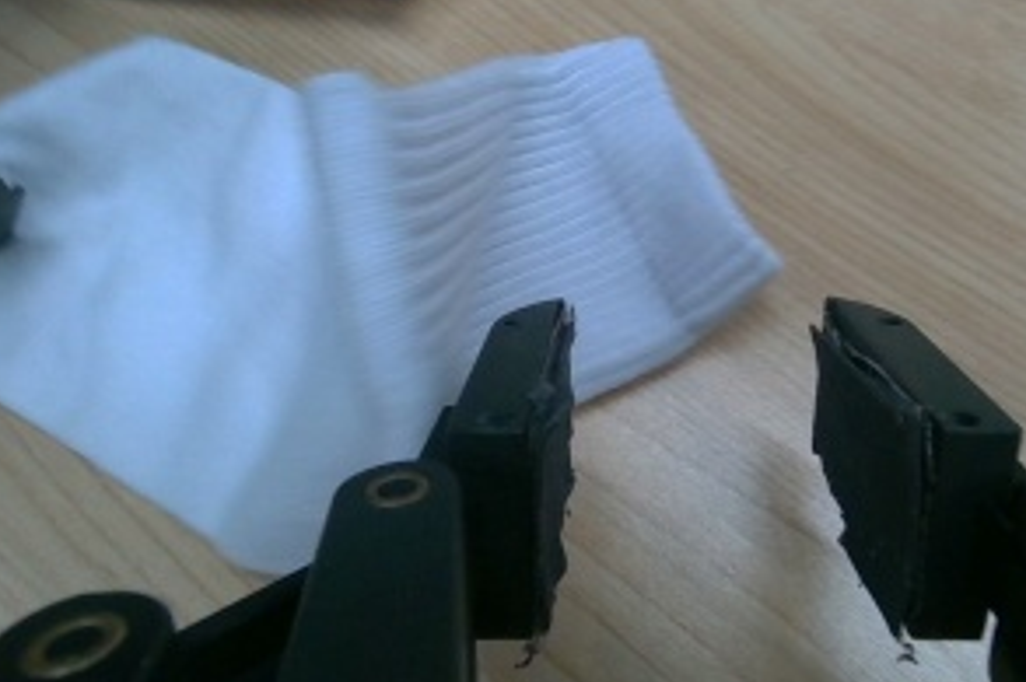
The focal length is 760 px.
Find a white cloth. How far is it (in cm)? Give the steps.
Position in the image: (278, 250)
Edges: (16, 408), (650, 58)
Size in pixels = sqrt((650 - 16)^2 + (408 - 58)^2) = 724 px
True size ≈ 14.7 cm
Distance from the camera = focal length * true size / size in pixels = 760 * 14.7 / 724 = 15.4 cm
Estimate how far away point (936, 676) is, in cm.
11.9
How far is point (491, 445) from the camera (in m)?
0.071
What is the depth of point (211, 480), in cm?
14.0
